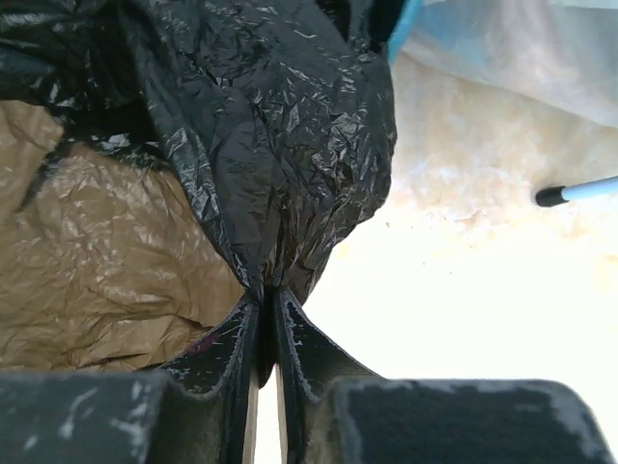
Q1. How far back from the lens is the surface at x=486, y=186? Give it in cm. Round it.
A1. 46 cm

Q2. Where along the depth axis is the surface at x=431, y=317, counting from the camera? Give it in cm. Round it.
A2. 45 cm

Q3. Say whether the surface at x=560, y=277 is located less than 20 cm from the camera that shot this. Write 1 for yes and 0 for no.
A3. 0

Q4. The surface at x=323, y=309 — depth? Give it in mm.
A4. 468 mm

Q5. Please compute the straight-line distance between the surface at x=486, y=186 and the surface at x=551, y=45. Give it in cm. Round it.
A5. 21 cm

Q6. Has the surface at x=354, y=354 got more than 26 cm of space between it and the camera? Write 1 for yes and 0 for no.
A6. 1

